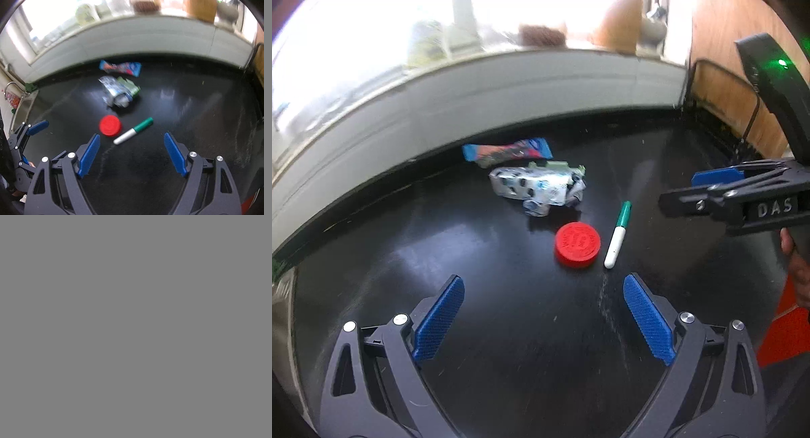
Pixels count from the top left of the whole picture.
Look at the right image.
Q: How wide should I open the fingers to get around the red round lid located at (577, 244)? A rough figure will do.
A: 5 centimetres
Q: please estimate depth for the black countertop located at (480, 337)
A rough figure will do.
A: 17 centimetres
